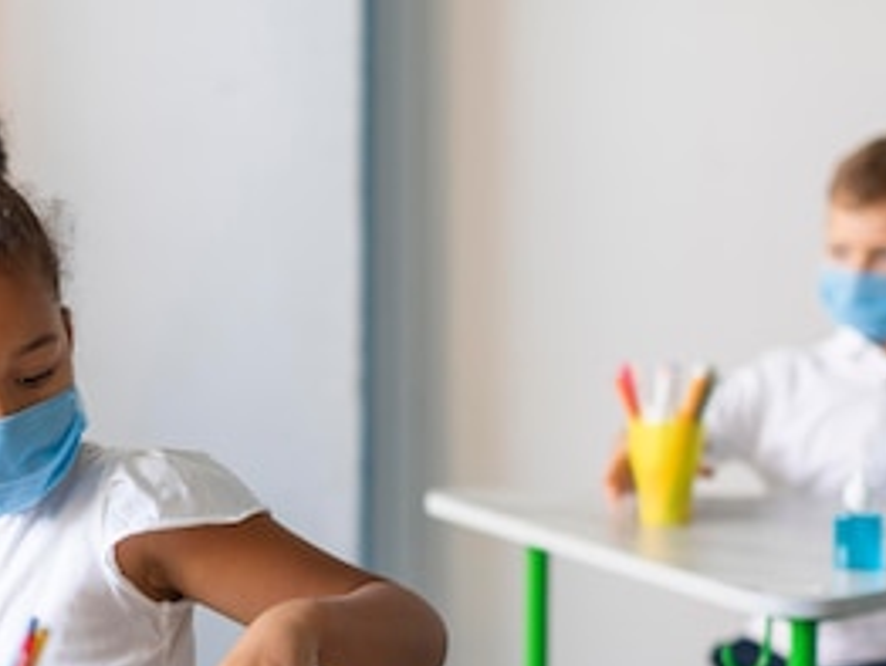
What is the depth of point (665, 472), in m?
3.055
